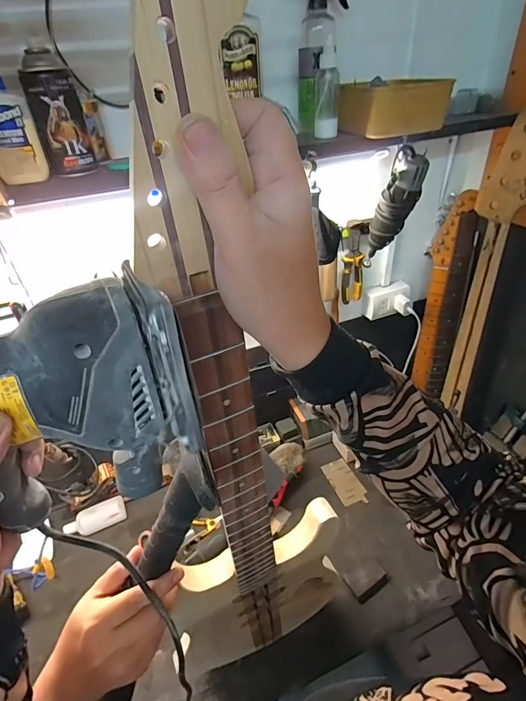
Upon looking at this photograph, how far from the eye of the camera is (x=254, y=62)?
1.982 feet

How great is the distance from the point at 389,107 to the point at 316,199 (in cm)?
17.8

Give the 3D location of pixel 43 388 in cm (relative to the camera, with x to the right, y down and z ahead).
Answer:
(-12.1, 2.1, 20.6)

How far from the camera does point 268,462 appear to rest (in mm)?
926

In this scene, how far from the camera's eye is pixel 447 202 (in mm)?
949

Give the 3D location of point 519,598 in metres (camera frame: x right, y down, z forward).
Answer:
(0.176, 0.170, 0.254)

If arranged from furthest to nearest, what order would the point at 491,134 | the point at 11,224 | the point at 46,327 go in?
the point at 491,134, the point at 11,224, the point at 46,327

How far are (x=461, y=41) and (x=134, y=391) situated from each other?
1.058m

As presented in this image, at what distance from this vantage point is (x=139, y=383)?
0.720 ft

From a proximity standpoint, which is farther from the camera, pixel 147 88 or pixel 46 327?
pixel 46 327

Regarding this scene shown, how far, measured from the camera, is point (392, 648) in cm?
103.5

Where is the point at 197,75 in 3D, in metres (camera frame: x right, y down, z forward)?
(-0.032, -0.135, 0.182)

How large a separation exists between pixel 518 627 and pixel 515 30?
99.5 cm

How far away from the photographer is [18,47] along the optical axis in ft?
1.523

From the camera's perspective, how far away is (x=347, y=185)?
82.2cm

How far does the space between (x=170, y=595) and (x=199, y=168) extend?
0.377 metres

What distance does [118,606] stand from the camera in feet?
1.110

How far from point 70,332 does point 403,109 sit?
2.111 ft

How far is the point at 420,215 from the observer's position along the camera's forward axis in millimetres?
966

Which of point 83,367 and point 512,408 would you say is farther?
point 512,408

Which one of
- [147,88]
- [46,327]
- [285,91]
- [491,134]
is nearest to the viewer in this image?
[147,88]

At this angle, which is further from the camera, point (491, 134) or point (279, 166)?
point (491, 134)

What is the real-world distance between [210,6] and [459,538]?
1.274ft
